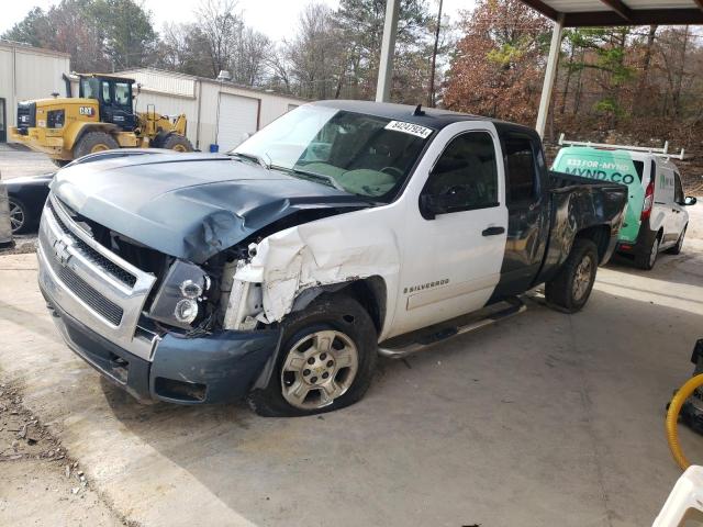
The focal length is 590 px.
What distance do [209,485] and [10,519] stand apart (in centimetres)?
86

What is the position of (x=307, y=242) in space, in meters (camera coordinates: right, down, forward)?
(-0.24, -0.11, 3.12)

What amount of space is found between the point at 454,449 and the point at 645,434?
1488 millimetres

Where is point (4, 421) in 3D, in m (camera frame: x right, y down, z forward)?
(-1.94, 0.88, 3.29)

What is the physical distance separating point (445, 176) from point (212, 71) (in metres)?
52.9

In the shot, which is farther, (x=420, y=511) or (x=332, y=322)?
(x=332, y=322)

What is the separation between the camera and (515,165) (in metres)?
4.96

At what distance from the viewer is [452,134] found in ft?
14.0

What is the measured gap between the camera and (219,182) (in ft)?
11.4

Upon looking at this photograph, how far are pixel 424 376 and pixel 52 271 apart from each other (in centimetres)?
268

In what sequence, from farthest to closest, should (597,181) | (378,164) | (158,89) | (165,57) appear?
(165,57) → (158,89) → (597,181) → (378,164)

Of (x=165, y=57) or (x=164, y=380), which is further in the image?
(x=165, y=57)

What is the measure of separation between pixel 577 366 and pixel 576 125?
3032cm

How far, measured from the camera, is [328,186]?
12.6 feet

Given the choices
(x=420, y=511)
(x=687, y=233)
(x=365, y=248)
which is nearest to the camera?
(x=420, y=511)

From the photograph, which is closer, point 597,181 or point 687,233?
point 597,181

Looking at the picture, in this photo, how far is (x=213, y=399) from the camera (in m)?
3.03

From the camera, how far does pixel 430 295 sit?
4145mm

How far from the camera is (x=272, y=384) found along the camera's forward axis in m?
3.37

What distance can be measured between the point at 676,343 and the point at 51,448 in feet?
19.3

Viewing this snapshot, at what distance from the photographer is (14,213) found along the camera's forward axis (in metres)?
7.49

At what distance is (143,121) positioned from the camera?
18.7 meters

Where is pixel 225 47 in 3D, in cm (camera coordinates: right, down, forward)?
(-1126, -1933, 5253)
